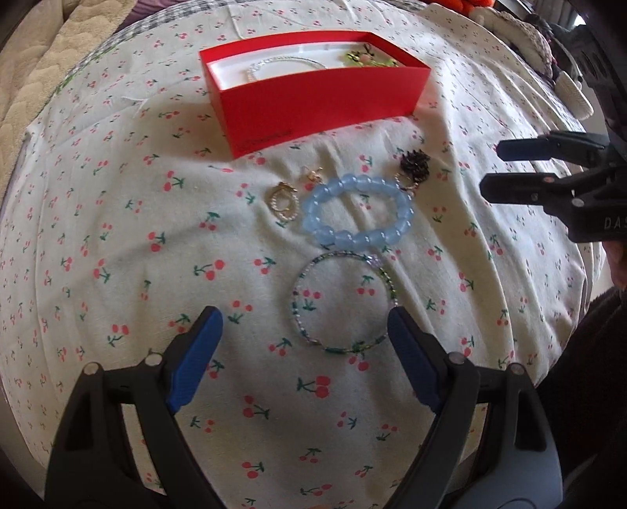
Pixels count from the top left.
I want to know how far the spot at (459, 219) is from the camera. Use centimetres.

roughly 14.8 centimetres

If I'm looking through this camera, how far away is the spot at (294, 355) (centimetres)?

roughly 11.8 centimetres

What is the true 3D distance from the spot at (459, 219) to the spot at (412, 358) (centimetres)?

roughly 11.7 centimetres

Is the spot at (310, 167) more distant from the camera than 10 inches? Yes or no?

no

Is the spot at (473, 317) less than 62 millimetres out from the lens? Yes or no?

no

